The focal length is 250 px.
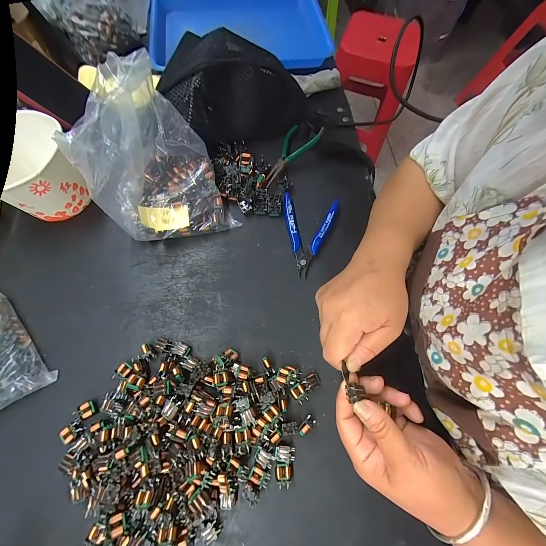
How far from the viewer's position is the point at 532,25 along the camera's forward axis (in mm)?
1125

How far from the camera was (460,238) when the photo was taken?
227 millimetres

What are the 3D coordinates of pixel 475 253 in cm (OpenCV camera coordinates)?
(16.7, -1.6, 20.6)

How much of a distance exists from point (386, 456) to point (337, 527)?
0.104m

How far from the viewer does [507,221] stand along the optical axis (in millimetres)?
192

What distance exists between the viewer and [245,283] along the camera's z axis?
1.059ft

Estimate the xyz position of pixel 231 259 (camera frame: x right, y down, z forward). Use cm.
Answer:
(-5.6, -1.8, 33.5)

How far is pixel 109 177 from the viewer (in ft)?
0.948

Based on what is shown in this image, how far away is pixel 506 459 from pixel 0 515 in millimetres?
436

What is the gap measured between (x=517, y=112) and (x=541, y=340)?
0.174m

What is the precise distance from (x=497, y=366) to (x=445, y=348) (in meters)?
0.039

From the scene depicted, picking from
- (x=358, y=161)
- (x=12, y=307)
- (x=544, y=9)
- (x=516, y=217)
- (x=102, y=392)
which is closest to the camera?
(x=516, y=217)

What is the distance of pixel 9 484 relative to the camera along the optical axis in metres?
0.247

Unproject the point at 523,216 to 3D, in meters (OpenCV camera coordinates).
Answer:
(0.181, -0.041, 0.181)

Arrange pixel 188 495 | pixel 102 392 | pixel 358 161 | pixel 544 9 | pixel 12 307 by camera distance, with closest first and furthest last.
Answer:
pixel 188 495
pixel 102 392
pixel 12 307
pixel 358 161
pixel 544 9

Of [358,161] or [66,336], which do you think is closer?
[66,336]

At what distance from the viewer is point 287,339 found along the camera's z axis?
0.986 ft

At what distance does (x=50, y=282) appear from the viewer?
318mm

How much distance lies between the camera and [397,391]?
23.0 cm

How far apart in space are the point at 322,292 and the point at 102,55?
55.4cm

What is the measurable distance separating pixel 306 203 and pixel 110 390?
1.098 ft

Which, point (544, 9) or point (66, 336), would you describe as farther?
point (544, 9)

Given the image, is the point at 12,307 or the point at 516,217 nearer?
the point at 516,217
